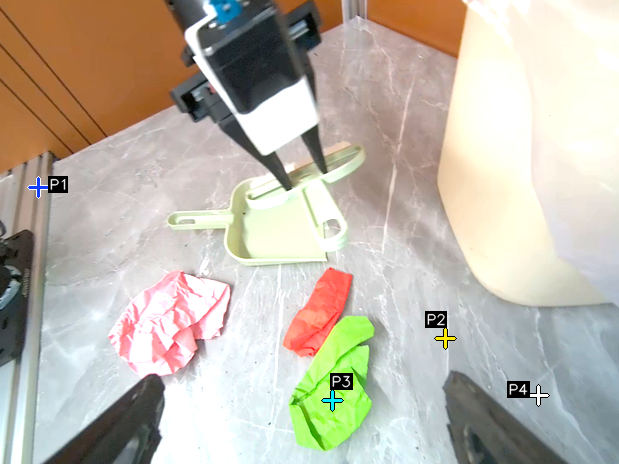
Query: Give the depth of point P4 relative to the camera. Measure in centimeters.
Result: 22.8
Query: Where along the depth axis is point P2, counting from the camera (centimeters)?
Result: 25.9
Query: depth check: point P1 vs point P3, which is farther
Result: point P1
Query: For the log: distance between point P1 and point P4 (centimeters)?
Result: 73.8
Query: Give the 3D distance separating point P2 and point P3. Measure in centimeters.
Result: 11.1
